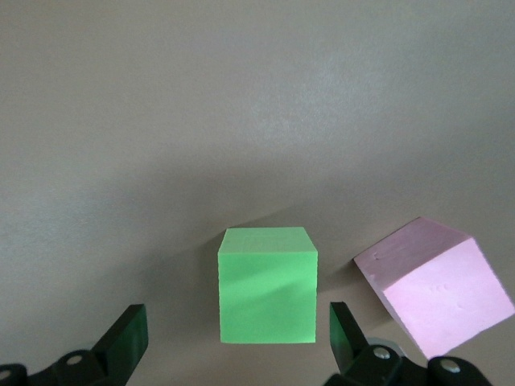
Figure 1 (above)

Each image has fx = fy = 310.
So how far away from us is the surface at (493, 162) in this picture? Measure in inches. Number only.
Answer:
9.3
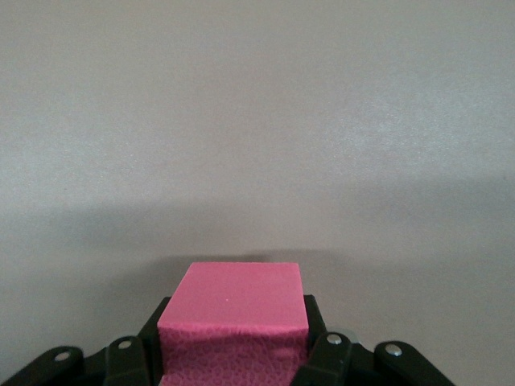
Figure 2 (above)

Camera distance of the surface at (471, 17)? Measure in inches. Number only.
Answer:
8.7
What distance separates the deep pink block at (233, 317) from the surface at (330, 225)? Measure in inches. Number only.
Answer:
5.0
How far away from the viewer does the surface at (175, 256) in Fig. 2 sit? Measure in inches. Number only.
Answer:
9.2
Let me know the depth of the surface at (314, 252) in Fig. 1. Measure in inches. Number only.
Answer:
7.2
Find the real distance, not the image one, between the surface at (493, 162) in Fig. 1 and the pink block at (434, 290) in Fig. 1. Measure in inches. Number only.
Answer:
4.7
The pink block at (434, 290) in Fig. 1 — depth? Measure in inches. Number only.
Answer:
7.5
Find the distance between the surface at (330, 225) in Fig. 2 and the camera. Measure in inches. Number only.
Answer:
9.1
